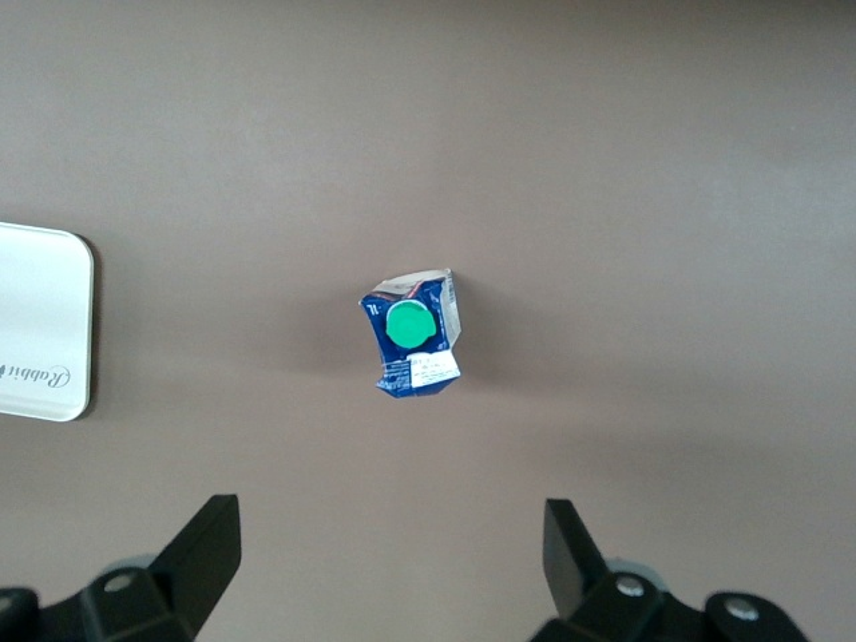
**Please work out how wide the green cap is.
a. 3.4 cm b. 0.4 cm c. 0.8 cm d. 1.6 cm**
a. 3.4 cm

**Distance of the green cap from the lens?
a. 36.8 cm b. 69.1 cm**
a. 36.8 cm

